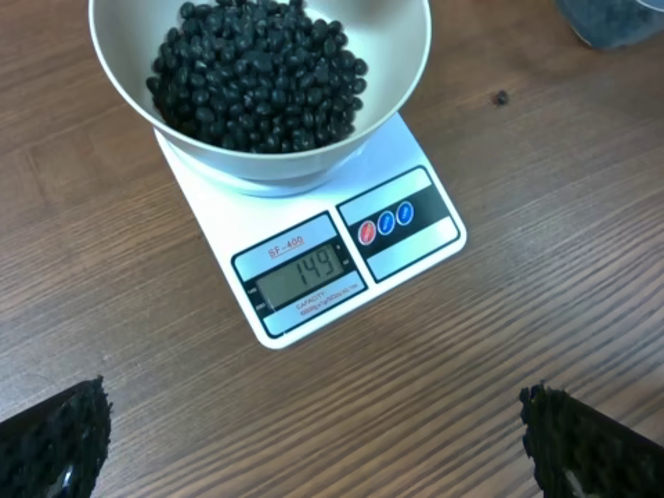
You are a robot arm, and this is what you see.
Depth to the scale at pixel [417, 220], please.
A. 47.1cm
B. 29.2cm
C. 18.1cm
B
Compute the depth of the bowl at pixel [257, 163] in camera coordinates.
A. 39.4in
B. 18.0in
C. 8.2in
C
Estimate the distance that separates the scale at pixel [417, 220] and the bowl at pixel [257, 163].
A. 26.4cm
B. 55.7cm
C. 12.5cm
C
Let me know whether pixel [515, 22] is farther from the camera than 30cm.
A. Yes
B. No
A
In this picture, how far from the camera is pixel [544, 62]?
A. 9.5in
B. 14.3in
B
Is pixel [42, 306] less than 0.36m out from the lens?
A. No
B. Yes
B
